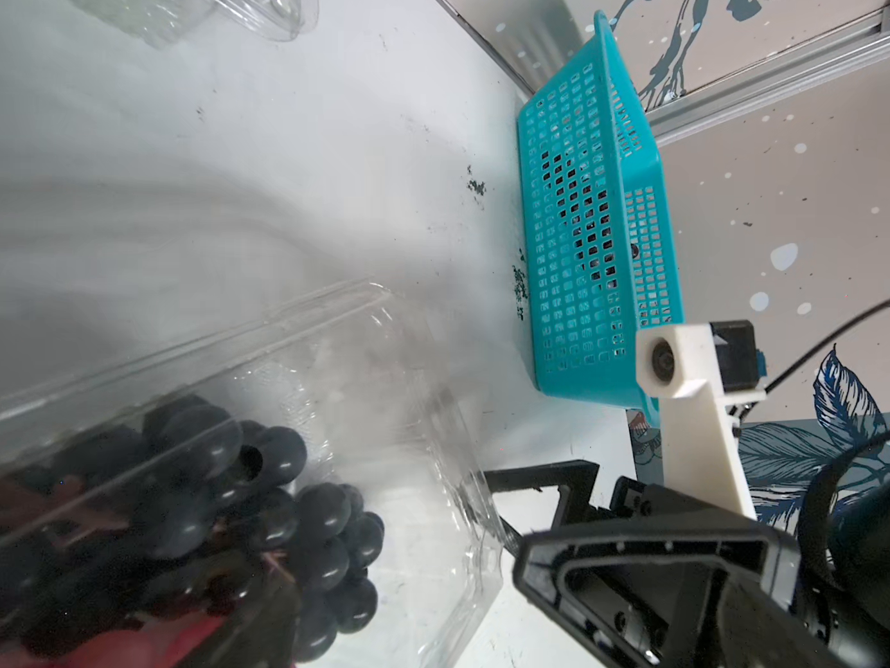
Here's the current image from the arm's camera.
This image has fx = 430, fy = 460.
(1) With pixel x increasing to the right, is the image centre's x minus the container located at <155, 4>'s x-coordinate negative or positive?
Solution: Positive
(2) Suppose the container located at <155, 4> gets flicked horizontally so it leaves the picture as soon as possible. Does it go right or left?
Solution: Left
